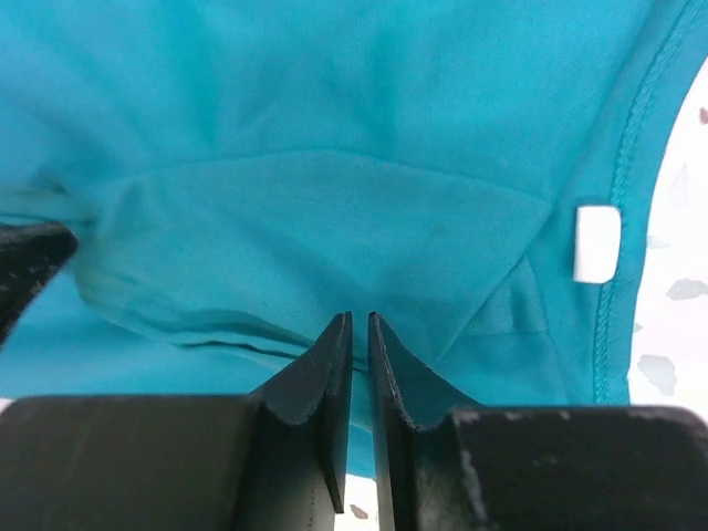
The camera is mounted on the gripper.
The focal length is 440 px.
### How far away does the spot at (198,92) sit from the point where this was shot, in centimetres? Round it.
16 centimetres from the camera.

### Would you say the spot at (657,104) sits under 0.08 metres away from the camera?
nope

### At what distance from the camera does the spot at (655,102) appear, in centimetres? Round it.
The depth is 14 centimetres.

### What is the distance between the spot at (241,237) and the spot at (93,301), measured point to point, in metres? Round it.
That's roughly 0.08 metres.

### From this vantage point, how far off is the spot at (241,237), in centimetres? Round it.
It's about 17 centimetres away.

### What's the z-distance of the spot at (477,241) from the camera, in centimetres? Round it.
Maybe 15 centimetres.

